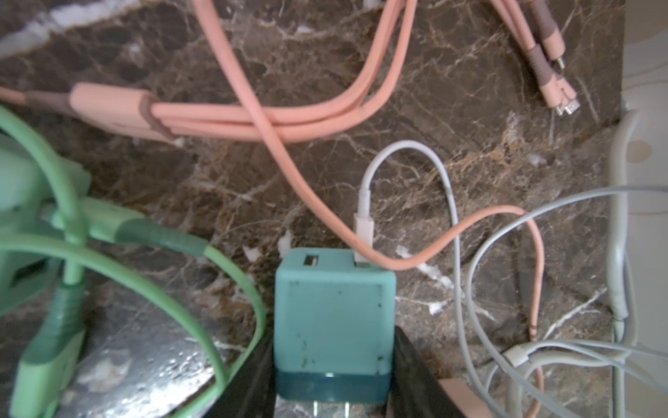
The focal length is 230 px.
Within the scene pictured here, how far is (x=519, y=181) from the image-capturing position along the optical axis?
0.439 feet

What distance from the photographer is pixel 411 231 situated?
0.12 metres

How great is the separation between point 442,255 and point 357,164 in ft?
0.21

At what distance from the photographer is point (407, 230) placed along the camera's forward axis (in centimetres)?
11.5

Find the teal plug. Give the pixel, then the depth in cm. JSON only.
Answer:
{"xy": [332, 311], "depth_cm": 7.4}

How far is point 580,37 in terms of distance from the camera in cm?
13.6

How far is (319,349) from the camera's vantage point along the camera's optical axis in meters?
0.08

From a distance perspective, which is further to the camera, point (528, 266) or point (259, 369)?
point (528, 266)

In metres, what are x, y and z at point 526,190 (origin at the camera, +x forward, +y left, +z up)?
(0.136, -0.112, 0.009)

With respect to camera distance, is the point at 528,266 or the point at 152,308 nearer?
the point at 152,308

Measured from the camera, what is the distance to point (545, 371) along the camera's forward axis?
0.16m

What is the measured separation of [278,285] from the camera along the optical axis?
75 millimetres

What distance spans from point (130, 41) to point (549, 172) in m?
0.21

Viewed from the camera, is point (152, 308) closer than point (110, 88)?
No

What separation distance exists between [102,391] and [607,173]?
11.43 inches

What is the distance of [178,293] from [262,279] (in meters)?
0.03

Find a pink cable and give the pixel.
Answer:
(257,117)

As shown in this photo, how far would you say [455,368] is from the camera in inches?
5.37

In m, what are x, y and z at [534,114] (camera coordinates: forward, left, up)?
(0.132, -0.113, 0.049)
